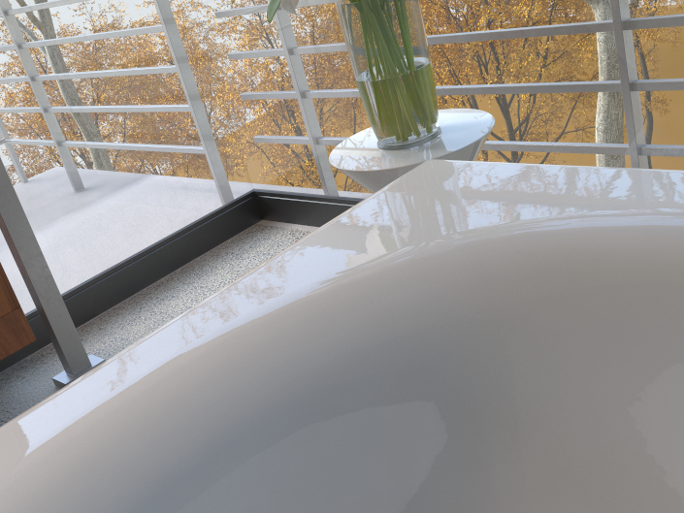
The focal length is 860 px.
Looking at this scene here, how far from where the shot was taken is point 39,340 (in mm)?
2328

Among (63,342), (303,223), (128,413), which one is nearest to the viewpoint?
(128,413)

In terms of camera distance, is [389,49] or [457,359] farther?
[389,49]

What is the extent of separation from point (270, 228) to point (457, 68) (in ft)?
116

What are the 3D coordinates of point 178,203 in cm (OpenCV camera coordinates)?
(-143, -47, 758)

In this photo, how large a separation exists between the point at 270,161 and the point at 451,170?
5297 cm

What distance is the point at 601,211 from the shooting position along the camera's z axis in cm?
100

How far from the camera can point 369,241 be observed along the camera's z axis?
3.60 ft

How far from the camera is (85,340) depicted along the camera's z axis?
2.31m

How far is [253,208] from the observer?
2.79 meters

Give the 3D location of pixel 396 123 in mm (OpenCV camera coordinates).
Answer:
(94, -229, 1478)

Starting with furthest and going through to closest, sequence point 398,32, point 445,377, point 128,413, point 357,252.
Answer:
point 398,32
point 357,252
point 445,377
point 128,413

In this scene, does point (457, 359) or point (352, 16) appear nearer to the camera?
point (457, 359)

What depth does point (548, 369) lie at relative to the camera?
0.97 metres

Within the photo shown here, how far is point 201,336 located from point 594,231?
461 millimetres

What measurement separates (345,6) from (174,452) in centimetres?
84

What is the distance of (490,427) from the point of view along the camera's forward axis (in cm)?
98

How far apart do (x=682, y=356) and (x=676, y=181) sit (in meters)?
0.23

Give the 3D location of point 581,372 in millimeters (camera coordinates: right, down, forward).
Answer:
(268, 130, 956)

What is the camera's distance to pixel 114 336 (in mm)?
2285

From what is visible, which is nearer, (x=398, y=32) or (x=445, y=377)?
(x=445, y=377)

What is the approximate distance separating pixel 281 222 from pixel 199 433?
189 centimetres

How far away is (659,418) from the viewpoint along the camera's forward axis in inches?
36.3
